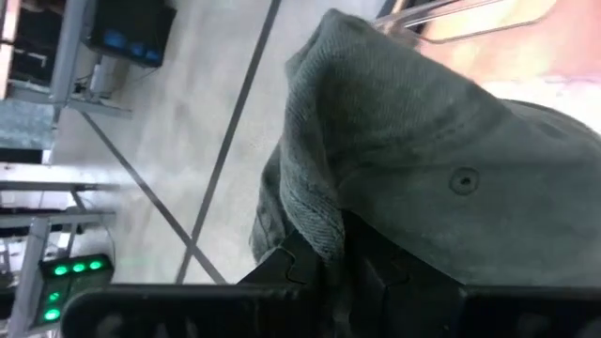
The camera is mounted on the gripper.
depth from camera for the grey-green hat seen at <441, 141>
11.7 cm
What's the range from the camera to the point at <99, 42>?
209.5 cm
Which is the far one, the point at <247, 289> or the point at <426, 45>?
The point at <426, 45>
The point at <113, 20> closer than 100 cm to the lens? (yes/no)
No
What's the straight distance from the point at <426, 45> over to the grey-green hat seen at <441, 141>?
18.2 cm
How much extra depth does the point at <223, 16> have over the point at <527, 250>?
179.1 cm
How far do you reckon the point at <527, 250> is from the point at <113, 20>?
266.7 cm
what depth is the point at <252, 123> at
168.3 cm
